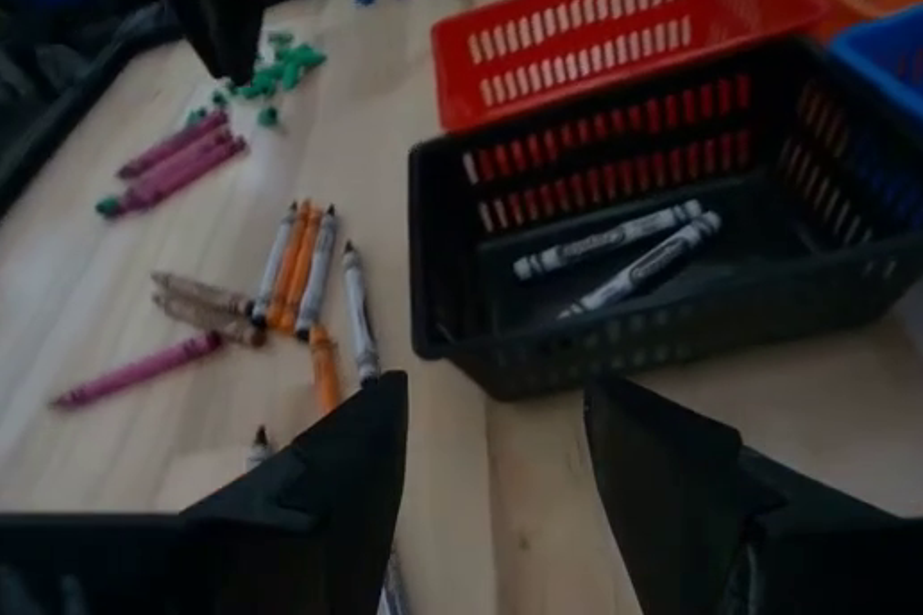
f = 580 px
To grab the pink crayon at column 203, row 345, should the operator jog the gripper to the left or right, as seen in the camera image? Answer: Left
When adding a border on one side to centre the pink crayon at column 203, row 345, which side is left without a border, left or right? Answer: Right
